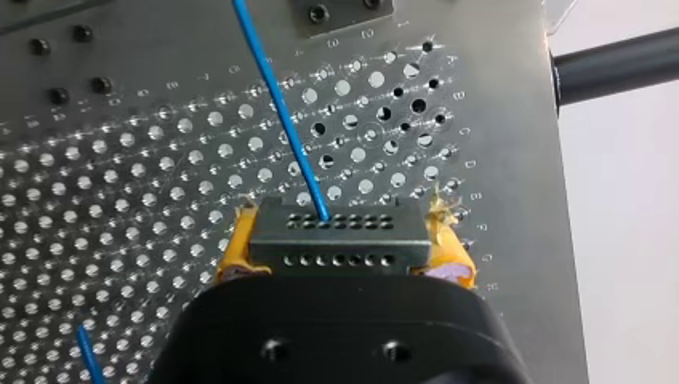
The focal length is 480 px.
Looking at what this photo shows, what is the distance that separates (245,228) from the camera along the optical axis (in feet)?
0.411

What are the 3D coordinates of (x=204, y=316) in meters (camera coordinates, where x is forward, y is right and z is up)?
(0.081, -0.022, -0.020)

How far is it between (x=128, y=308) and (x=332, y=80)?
216 millimetres

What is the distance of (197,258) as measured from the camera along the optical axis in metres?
0.323

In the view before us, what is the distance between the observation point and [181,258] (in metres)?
0.325

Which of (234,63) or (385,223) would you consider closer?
(385,223)

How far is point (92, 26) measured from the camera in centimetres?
28.6

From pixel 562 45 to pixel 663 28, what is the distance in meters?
0.061

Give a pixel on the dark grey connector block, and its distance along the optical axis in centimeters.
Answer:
[337, 232], 11.6 centimeters

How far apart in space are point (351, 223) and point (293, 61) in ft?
0.592

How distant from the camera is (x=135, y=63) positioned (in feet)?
0.948

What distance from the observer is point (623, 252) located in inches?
12.73

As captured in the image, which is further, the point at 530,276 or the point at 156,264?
the point at 156,264

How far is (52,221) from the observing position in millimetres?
329

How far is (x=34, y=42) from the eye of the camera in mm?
292

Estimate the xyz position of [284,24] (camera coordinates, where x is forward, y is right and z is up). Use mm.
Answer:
(271, -30, 98)

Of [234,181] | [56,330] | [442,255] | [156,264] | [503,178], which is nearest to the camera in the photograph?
[442,255]

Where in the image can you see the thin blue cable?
[281,108]

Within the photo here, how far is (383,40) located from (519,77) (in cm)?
7.7
